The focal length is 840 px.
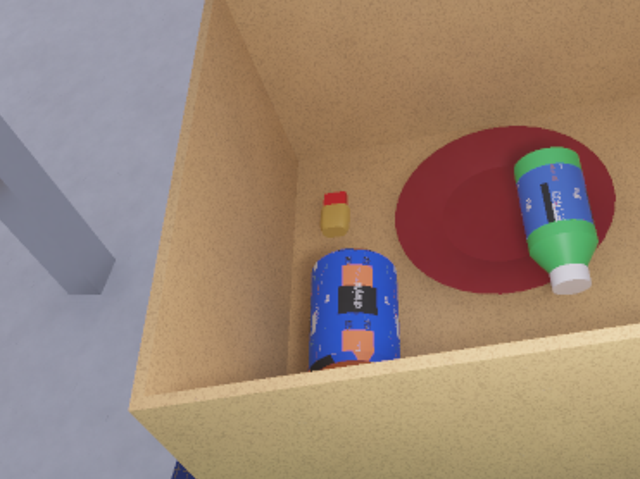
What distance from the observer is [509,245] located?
0.707m

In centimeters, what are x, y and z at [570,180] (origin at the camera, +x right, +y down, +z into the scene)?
(19.6, -4.7, 64.4)

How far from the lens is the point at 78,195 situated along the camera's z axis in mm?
2238

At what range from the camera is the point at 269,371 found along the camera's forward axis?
658 millimetres

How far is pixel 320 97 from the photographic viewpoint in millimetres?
790

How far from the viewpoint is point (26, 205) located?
1.753 m

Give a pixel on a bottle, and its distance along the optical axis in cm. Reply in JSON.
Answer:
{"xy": [558, 217], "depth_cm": 62.9}

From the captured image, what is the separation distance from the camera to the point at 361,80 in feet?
2.535

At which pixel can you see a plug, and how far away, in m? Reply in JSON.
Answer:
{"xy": [335, 214], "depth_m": 0.771}

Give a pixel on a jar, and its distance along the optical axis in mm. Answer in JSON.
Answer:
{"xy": [352, 311], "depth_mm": 631}

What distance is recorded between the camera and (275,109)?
0.804 m

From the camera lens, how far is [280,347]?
694mm

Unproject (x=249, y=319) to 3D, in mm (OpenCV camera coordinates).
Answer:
(-53, 60, 633)
